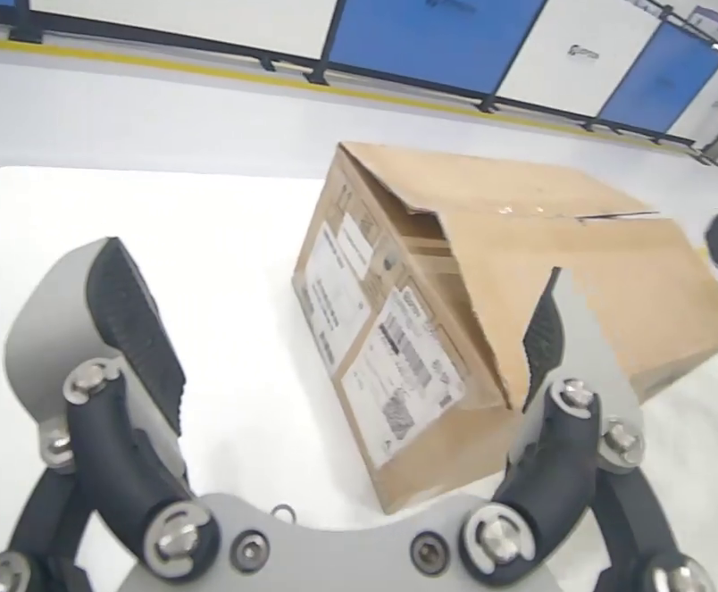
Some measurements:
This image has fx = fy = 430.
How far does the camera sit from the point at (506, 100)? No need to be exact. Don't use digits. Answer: ten feet
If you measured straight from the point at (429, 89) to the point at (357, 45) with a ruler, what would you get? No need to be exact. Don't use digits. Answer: two feet
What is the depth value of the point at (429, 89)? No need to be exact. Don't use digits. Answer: nine feet
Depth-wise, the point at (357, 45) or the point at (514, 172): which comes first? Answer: the point at (514, 172)
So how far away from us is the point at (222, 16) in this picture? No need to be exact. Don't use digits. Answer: six feet
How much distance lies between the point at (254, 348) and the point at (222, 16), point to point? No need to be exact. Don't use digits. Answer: seven feet
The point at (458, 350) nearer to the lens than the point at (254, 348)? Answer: yep
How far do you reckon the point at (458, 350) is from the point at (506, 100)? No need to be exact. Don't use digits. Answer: eleven feet
